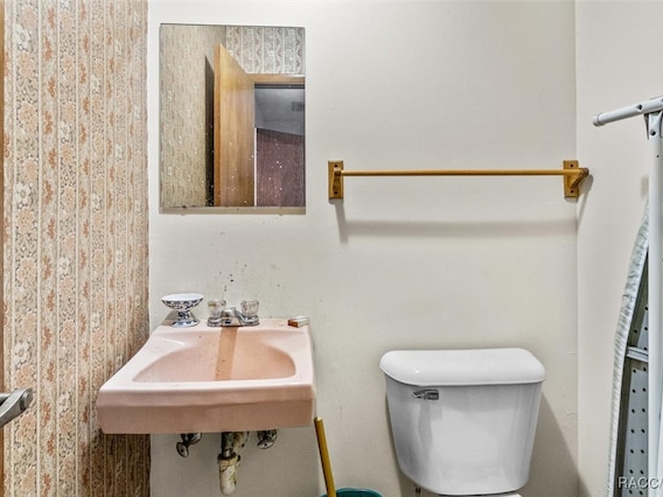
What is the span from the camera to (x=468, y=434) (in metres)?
1.12

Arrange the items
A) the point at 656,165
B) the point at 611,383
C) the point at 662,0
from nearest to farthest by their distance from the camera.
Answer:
the point at 656,165 → the point at 662,0 → the point at 611,383

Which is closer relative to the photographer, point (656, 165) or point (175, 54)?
point (656, 165)

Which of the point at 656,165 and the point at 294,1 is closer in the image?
the point at 656,165

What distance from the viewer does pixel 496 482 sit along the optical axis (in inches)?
44.5

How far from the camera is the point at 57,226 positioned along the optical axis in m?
0.77

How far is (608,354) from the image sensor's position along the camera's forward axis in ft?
3.94

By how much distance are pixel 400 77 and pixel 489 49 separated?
307 millimetres

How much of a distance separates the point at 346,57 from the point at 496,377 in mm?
1055

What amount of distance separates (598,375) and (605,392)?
52mm

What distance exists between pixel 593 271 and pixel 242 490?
4.21ft

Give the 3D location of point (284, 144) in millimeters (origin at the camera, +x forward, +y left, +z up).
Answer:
(1291, 148, 326)

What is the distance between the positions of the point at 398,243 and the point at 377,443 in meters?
0.64

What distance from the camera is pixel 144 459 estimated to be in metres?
1.22

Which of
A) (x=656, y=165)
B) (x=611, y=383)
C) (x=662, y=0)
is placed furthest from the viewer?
(x=611, y=383)

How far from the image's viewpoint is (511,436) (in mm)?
1129

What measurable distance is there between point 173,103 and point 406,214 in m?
0.81

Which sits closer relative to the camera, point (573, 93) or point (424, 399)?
point (424, 399)

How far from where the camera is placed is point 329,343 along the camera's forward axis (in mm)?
1305

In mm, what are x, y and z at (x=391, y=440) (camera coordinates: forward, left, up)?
(1316, -191, -612)

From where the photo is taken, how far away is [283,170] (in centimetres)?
129

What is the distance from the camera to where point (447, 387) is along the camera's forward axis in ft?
3.69

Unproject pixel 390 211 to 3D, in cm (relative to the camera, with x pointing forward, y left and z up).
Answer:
(132, -19, 12)
